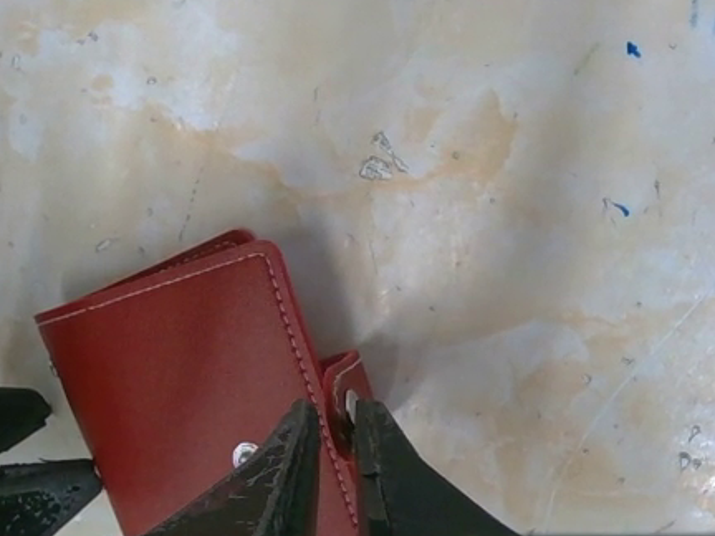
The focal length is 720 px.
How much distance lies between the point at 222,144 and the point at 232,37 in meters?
0.03

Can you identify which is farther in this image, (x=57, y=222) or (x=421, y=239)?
(x=57, y=222)

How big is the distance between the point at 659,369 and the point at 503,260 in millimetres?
44

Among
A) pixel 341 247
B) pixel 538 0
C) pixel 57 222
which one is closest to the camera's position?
pixel 538 0

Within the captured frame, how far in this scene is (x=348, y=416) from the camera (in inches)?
6.68

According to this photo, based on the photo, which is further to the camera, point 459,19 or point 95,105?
point 95,105

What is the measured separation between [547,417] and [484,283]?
37 millimetres

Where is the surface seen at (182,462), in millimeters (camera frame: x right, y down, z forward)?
(-47, 52, 189)

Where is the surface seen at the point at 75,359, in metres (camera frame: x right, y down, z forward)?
(-0.077, 0.025, 0.193)

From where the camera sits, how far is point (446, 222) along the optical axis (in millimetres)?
177

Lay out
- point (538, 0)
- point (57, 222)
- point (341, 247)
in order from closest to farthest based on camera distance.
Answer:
point (538, 0) < point (341, 247) < point (57, 222)

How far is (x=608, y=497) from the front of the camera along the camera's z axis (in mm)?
172

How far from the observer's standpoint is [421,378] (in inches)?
7.25

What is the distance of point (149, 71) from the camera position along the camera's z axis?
0.649ft

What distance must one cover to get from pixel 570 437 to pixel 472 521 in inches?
3.90

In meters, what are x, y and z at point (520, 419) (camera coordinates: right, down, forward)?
(0.041, 0.038, 0.177)

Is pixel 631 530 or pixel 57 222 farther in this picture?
pixel 57 222

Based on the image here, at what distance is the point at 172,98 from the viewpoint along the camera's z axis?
0.20 m

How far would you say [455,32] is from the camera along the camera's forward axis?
17.0 centimetres

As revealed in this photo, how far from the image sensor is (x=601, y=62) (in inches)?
6.33

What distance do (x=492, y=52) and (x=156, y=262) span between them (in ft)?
0.35

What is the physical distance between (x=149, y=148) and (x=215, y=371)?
2.63 inches

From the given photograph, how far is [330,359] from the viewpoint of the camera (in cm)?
18.4
